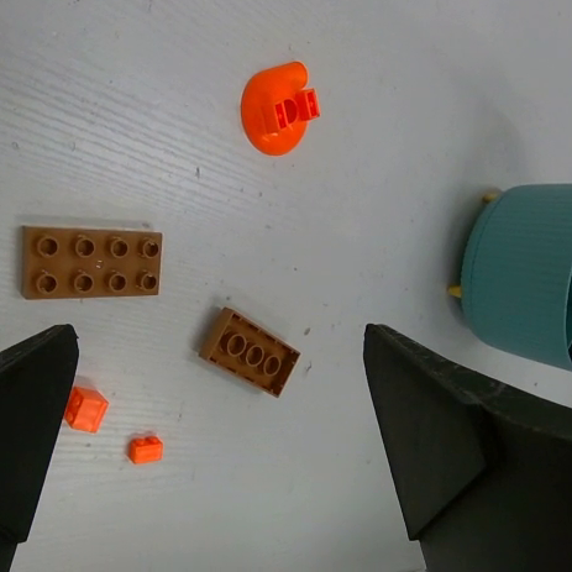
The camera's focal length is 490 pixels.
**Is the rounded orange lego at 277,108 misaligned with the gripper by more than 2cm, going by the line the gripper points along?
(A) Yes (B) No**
A

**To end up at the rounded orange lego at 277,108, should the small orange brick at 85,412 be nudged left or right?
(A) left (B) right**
B

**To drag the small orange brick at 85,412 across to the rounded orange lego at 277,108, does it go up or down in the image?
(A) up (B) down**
A

